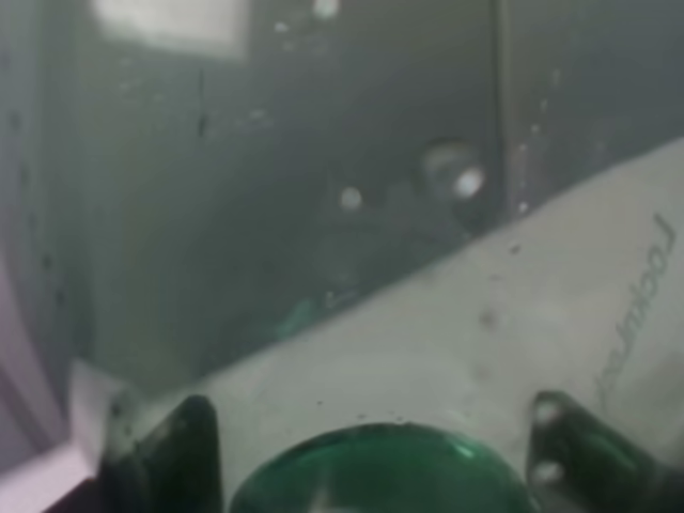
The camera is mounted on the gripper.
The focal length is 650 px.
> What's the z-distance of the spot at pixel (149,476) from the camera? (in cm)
approximately 9.3 centimetres
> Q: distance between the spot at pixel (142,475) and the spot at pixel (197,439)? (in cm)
approximately 1.6 centimetres
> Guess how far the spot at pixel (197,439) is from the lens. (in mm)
approximately 109 millimetres
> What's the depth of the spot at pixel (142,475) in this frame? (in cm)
approximately 9.3 centimetres
